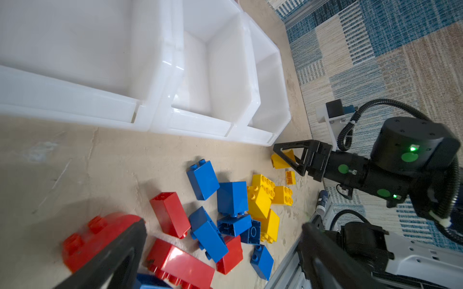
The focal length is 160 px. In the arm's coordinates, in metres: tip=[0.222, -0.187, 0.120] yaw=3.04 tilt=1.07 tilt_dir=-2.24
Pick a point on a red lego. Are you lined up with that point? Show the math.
Red lego: at (166, 204)
Going straight down, the gripper lands at: (145, 223)
Gap right in the picture ≈ 0.003 m
Gap up in the picture ≈ 0.016 m
Picture right, in the arm's axes = (cos(yaw), sin(yaw)) = (cos(3.04), sin(3.04)) = (-0.995, 0.101)
Picture up, in the arm's axes = (-sin(yaw), cos(yaw)) = (-0.101, -0.995)
Move = gap right · picture right + gap up · picture up = 0.003 · (-0.995, 0.101) + 0.016 · (-0.101, -0.995) = (-0.005, -0.016) m
Goal = tip + move = (0.222, -0.187) + (-0.005, -0.016) = (0.217, -0.203) m
Distance to move = √((-0.005)² + (-0.016)²) = 0.017 m
Lined up (within 0.02 m)? 0.017 < 0.02, so yes
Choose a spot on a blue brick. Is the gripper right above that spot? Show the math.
Blue brick: at (201, 174)
Going straight down, the gripper lands at: (145, 223)
Gap right in the picture ≈ 0.055 m
Gap up in the picture ≈ 0.051 m
Picture right, in the arm's axes = (cos(yaw), sin(yaw)) = (cos(3.04), sin(3.04)) = (-0.995, 0.101)
Picture up, in the arm's axes = (-sin(yaw), cos(yaw)) = (-0.101, -0.995)
Move = gap right · picture right + gap up · picture up = 0.055 · (-0.995, 0.101) + 0.051 · (-0.101, -0.995) = (-0.060, -0.045) m
Goal = tip + move = (0.222, -0.187) + (-0.060, -0.045) = (0.162, -0.232) m
Distance to move = √((-0.060)² + (-0.045)²) = 0.075 m
Lined up (within 0.02 m)? 0.075 ≥ 0.02, so no
